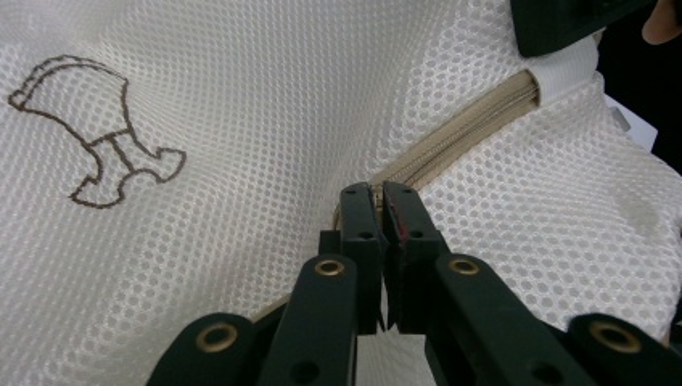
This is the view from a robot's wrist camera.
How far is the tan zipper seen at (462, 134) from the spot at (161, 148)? 0.128 meters.
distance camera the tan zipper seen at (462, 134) 0.105 meters.
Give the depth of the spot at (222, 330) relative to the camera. 0.060 meters.
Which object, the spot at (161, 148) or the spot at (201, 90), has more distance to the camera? The spot at (201, 90).
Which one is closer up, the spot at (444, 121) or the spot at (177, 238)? The spot at (444, 121).
